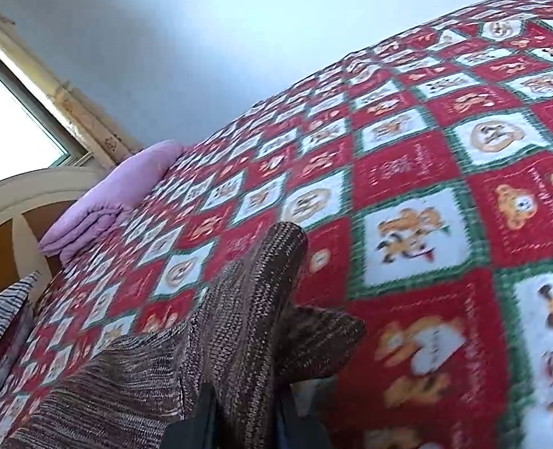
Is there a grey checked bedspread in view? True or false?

False.

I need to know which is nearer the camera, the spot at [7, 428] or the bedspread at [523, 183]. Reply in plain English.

The bedspread at [523, 183] is nearer.

